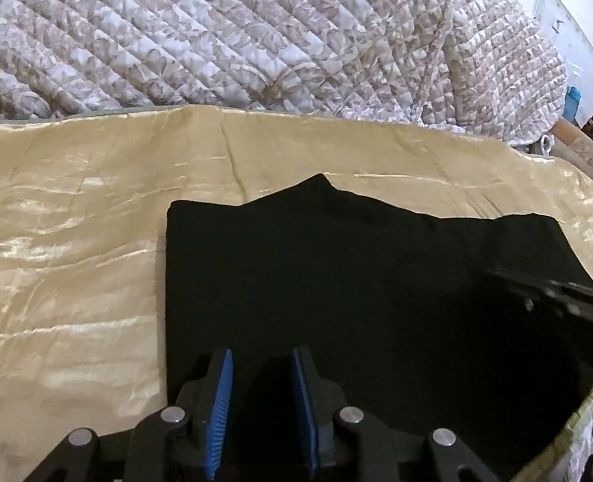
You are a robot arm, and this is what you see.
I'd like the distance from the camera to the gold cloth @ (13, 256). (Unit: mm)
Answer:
About 149 millimeters.
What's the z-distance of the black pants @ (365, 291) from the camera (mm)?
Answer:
About 168 millimeters.
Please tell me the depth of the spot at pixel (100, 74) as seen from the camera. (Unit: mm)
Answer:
About 318 millimeters.
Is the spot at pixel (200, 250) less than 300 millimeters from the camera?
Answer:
Yes.
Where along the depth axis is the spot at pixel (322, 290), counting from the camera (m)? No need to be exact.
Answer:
About 0.16 meters.
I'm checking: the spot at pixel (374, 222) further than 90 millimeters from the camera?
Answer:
Yes.
